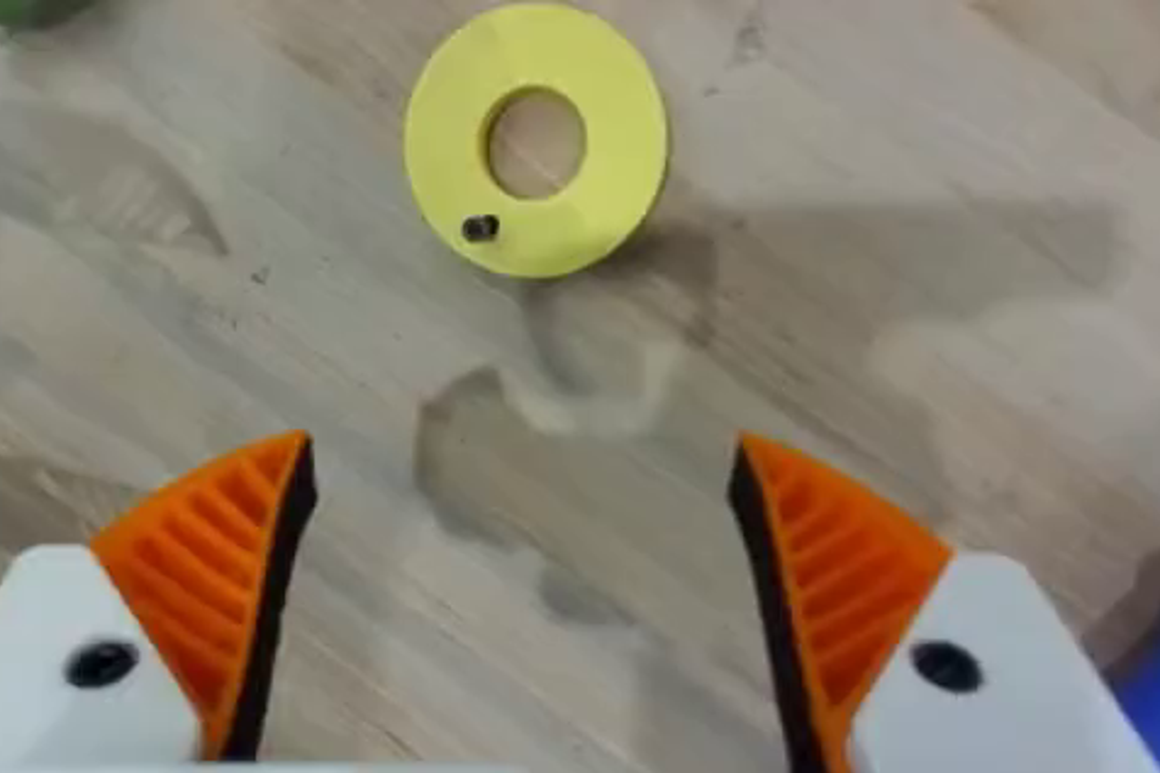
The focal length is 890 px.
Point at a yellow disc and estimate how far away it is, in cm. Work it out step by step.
Pixel: (530, 47)
Edge pixels: (405, 141), (666, 141)
Span in the image = 666 − 405 = 261 px
True span ≈ 8.7 cm
Depth = focal length × true span / span in the image = 890 × 8.7 / 261 = 29.7 cm
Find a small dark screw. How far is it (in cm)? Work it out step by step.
Pixel: (103, 662)
Edge pixels: (69, 665), (135, 665)
Span in the image = 135 − 69 = 66 px
True span ≈ 1.0 cm
Depth = focal length × true span / span in the image = 890 × 1.0 / 66 = 13.5 cm
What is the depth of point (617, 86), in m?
0.29
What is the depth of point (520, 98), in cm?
30.6
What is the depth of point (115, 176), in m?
0.34
